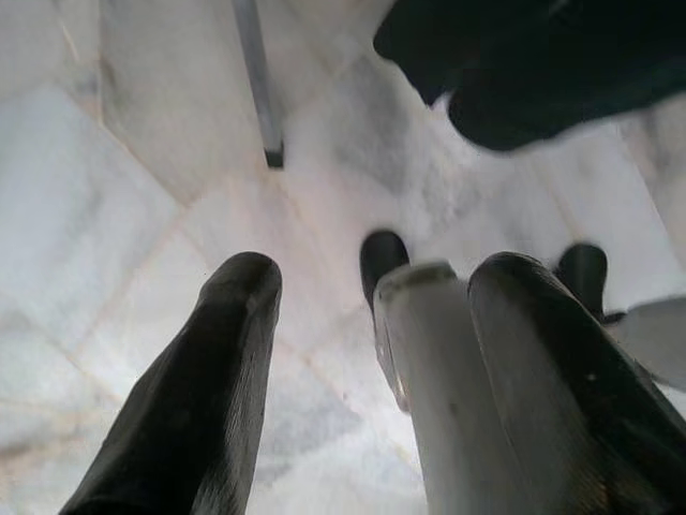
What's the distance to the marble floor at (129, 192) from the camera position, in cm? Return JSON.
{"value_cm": 59.9}
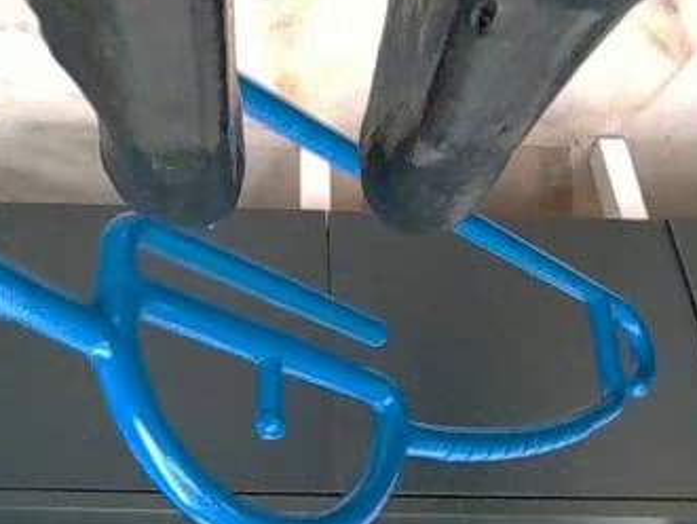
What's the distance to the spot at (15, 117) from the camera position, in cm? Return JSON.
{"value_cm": 106.9}
